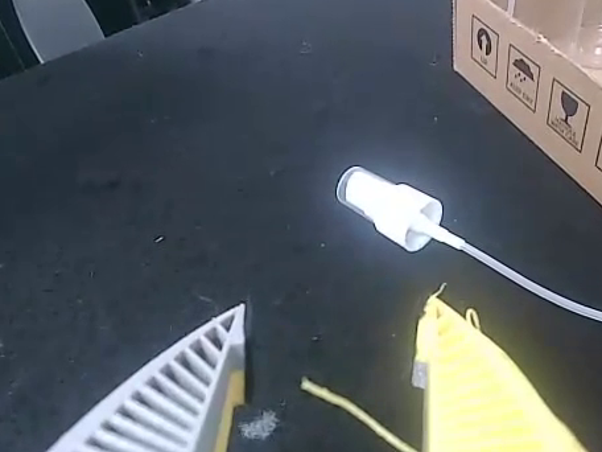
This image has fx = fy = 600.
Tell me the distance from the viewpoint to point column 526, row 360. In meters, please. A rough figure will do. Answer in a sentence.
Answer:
The estimated depth of point column 526, row 360 from the camera is 0.19 metres.
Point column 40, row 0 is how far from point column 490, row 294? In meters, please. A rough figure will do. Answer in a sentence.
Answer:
The estimated distance from point column 40, row 0 to point column 490, row 294 is 0.61 metres.
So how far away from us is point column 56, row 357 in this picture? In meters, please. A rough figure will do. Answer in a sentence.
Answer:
The distance from the camera to point column 56, row 357 is 0.23 metres.
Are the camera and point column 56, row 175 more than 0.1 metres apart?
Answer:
Yes.
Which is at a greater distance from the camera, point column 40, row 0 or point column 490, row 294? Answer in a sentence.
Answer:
Looking at point column 40, row 0 and point column 490, row 294, the one further back is point column 40, row 0.
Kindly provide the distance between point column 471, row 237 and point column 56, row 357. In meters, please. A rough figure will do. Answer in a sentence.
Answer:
Measured point to point, point column 471, row 237 and point column 56, row 357 are 0.16 metres apart.
